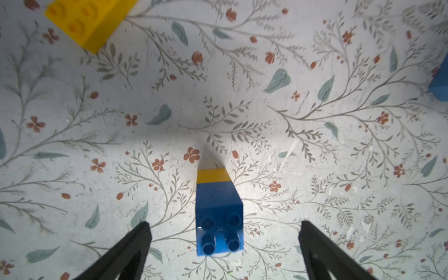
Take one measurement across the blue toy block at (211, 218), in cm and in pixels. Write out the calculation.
True size ≈ 2.9 cm
Opposite edges: (195, 219), (242, 217)
Size in pixels = sqrt((242 - 195)^2 + (219 - 217)^2) = 47 px
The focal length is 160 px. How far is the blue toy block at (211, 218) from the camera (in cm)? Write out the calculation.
Depth = focal length * true size / size in pixels = 160 * 2.9 / 47 = 9.9 cm
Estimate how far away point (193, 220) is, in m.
0.179
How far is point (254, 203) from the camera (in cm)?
18.8
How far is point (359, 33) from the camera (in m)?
0.181
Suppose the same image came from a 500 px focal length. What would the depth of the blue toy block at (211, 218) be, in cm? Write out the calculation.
Depth = focal length * true size / size in pixels = 500 * 2.9 / 47 = 30.9 cm
